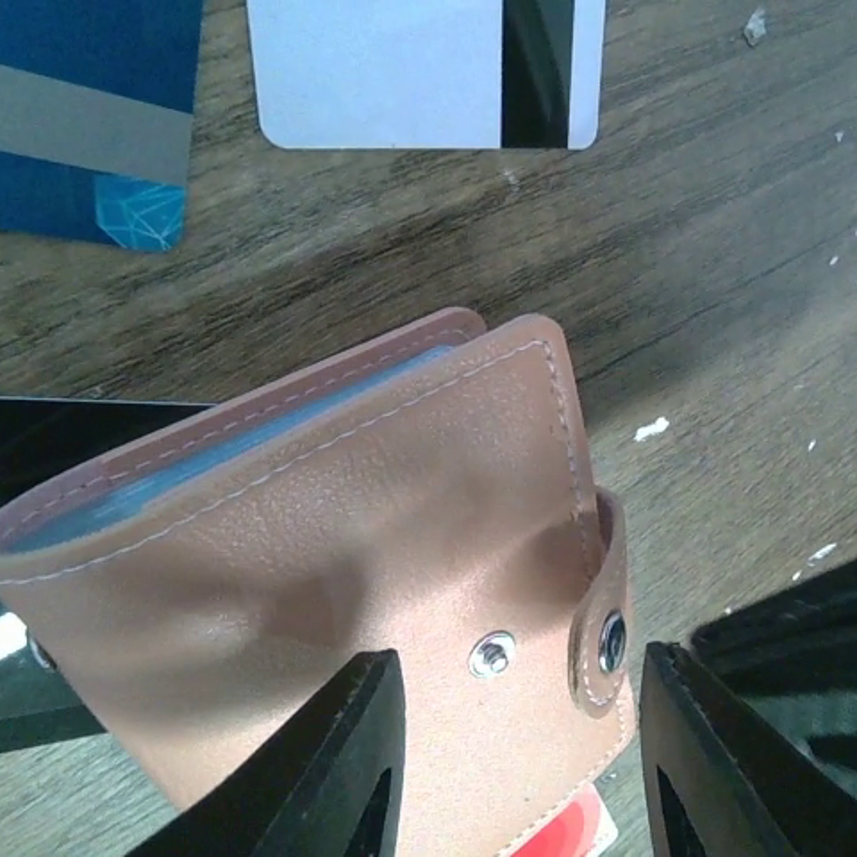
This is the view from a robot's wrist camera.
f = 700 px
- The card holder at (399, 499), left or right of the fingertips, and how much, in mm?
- Left by 17 millimetres.
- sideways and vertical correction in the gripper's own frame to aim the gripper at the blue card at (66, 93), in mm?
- Left by 51 millimetres / up by 74 millimetres.
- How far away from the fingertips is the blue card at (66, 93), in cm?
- 9.0 centimetres.
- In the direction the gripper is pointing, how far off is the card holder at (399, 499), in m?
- 0.011 metres.
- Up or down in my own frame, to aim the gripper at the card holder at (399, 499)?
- Up.
